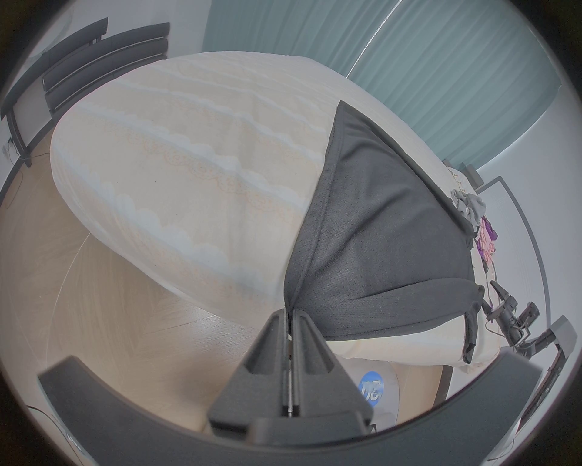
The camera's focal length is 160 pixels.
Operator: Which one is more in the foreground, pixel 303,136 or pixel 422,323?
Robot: Pixel 422,323
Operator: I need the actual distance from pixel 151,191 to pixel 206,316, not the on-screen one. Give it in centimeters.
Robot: Roughly 46.1 cm
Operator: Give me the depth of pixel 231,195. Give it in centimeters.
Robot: Roughly 11.9 cm
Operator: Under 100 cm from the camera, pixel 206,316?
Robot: Yep
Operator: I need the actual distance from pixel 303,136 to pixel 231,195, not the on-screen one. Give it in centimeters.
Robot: Roughly 13.8 cm
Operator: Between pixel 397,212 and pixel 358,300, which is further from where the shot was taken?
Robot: Pixel 397,212
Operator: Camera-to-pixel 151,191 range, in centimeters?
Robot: Roughly 9.5 cm
